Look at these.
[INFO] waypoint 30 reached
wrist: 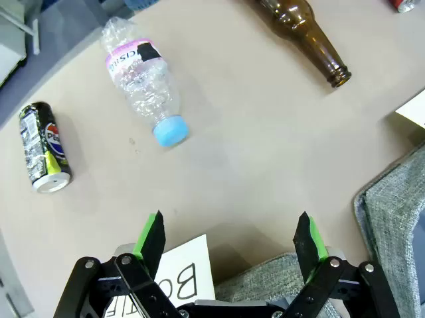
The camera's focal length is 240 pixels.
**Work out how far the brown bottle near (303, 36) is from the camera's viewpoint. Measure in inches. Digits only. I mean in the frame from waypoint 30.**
8.2

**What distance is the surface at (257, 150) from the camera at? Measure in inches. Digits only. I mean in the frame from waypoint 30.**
9.4

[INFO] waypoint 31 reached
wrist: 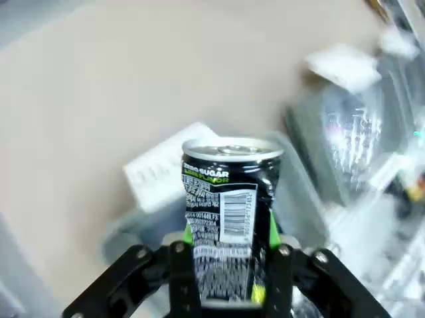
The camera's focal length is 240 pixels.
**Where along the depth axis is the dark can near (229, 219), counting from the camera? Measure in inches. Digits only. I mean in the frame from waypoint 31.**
4.2

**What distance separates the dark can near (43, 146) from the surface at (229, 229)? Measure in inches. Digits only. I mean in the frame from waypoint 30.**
9.3

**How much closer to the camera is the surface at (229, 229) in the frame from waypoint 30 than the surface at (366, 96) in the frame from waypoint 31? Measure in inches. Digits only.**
8.6

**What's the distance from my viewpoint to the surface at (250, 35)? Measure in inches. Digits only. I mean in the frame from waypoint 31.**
15.8

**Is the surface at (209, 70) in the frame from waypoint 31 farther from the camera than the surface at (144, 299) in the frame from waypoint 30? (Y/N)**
Y

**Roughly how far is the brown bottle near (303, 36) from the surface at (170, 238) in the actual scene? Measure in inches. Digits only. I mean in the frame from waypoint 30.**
9.9

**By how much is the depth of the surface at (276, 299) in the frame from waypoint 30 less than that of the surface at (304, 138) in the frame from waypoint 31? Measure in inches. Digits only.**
9.6

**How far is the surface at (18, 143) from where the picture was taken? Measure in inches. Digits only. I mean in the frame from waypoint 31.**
11.2

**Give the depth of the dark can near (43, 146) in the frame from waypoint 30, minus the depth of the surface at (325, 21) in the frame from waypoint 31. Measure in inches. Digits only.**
-8.9

